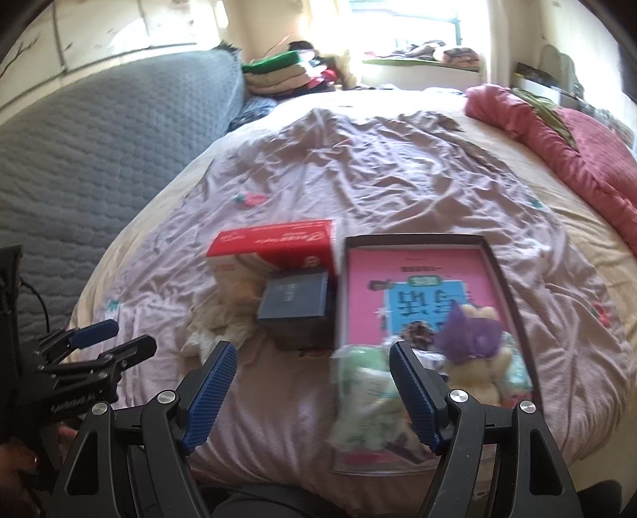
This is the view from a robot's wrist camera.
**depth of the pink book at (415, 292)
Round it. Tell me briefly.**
From where the picture was taken, the pink book at (415, 292) is about 0.32 m away.

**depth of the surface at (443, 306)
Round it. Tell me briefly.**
From where the picture was taken, the surface at (443, 306) is about 0.30 m away.

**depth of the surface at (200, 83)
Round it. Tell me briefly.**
From where the picture was taken, the surface at (200, 83) is about 1.01 m away.

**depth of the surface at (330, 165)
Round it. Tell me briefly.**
From where the picture was taken, the surface at (330, 165) is about 0.60 m away.

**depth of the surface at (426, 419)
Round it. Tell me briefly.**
From where the picture was taken, the surface at (426, 419) is about 0.07 m away.

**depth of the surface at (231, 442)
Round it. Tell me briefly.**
From where the picture was taken, the surface at (231, 442) is about 0.22 m away.

